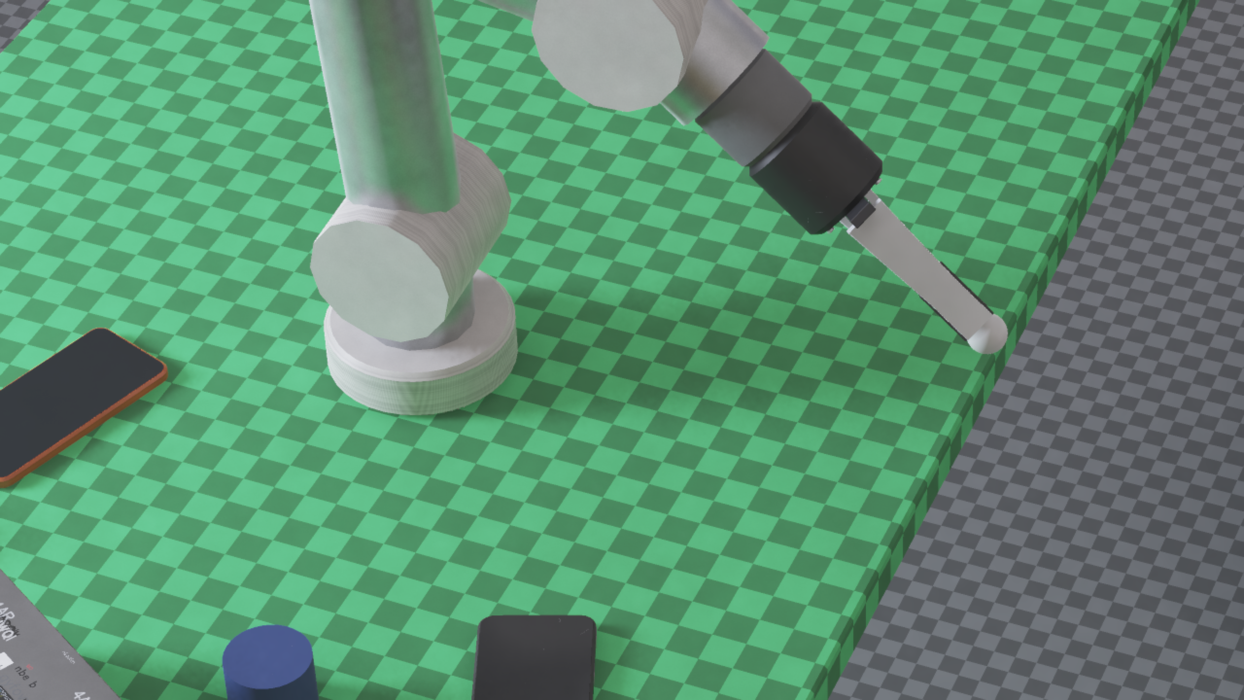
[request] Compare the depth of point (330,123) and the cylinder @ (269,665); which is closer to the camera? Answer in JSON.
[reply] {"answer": "cylinder @ (269,665)"}
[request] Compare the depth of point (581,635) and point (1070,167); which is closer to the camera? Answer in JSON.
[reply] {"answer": "point (581,635)"}
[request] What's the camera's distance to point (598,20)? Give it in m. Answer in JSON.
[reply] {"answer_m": 2.02}
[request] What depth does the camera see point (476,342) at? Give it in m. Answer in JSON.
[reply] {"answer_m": 2.23}
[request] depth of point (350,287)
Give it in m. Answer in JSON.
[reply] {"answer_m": 2.19}
